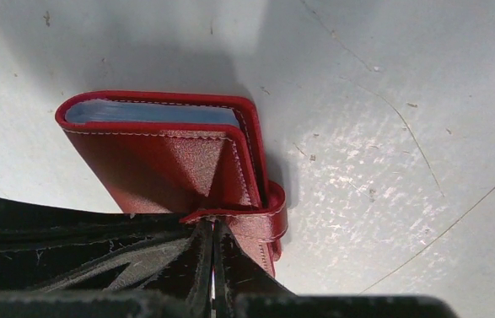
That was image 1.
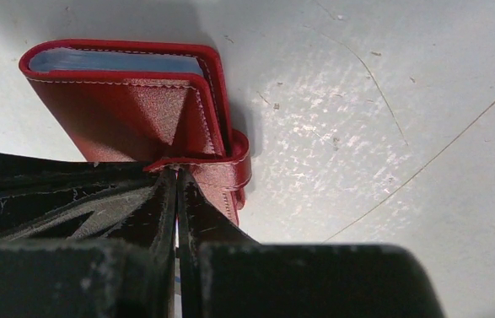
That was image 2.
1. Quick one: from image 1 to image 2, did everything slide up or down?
Up.
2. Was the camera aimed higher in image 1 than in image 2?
Yes.
